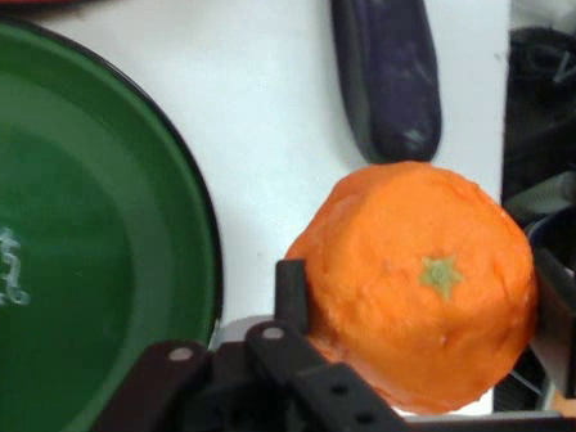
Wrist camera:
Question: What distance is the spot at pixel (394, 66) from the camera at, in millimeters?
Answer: 338 mm

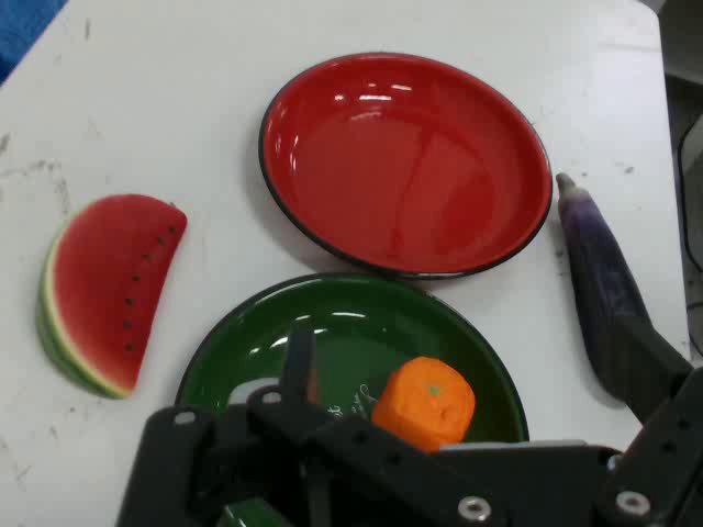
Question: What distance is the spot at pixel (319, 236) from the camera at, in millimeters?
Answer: 474 mm

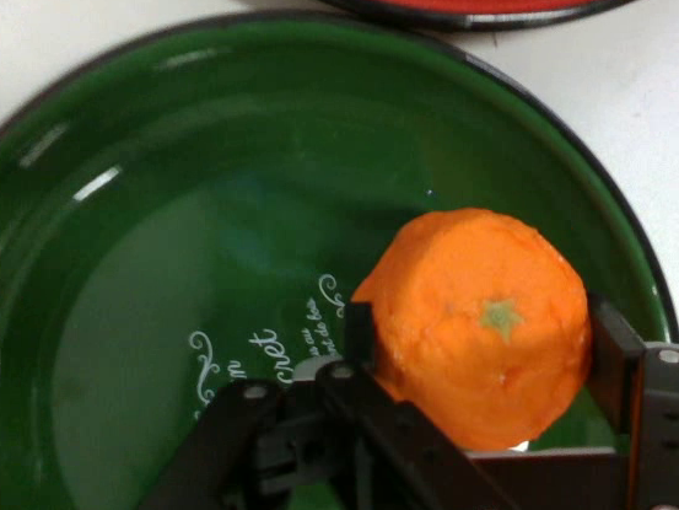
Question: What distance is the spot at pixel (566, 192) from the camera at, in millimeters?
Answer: 217 mm

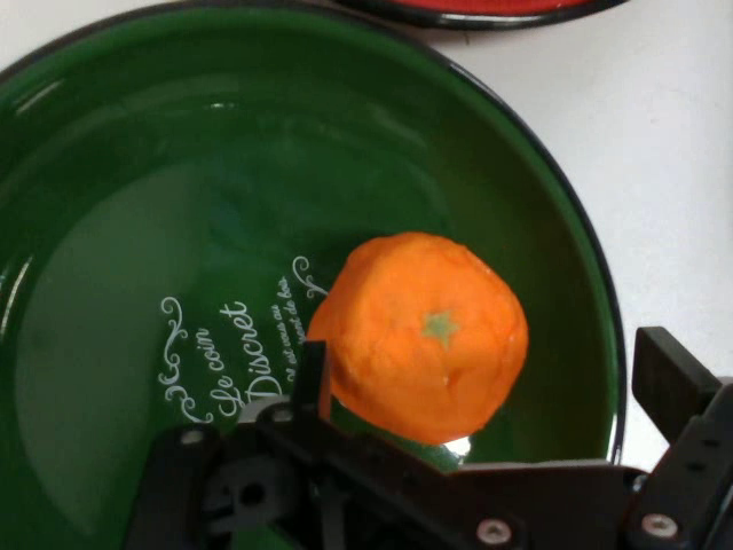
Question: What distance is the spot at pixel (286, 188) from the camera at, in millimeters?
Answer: 220 mm

